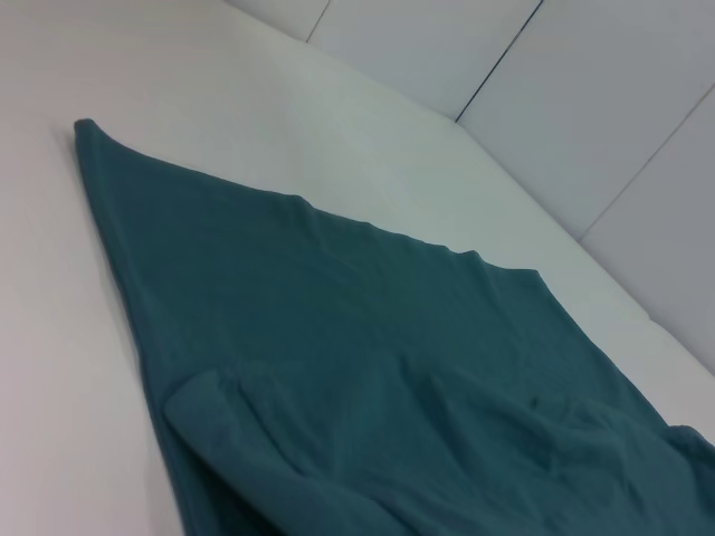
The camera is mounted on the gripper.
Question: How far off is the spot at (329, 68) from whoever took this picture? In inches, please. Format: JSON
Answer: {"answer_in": 43.0}

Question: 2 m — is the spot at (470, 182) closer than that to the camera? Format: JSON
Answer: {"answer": true}

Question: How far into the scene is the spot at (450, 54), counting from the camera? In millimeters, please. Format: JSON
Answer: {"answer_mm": 1275}

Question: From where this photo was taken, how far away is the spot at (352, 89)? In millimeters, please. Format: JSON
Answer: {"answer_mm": 1062}

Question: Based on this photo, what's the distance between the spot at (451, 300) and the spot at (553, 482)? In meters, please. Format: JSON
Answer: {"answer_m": 0.195}

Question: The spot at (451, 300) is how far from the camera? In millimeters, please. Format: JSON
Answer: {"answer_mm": 593}

